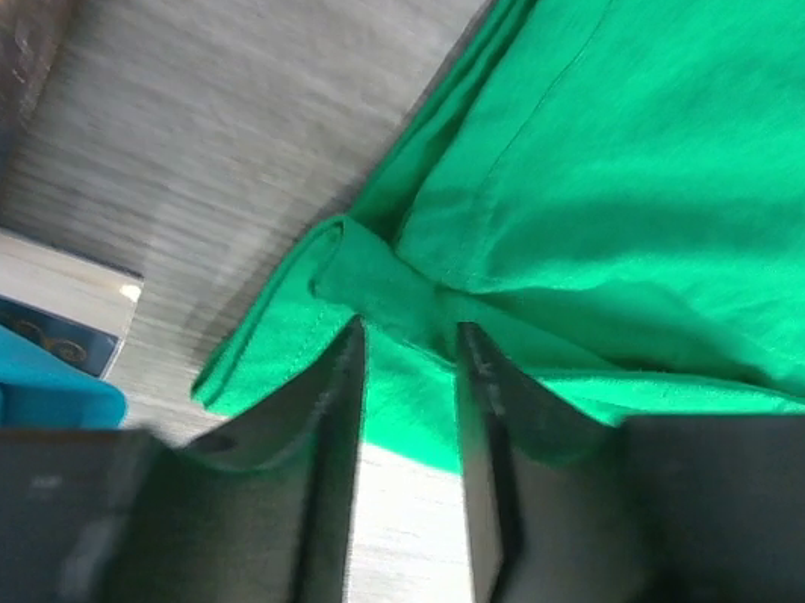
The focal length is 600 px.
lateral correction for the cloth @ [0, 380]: Left
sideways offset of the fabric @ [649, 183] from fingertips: Right by 0.065 m
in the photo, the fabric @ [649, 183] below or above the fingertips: Above
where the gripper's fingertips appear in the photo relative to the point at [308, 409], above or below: Above
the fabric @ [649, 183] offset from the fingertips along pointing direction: 0.038 m
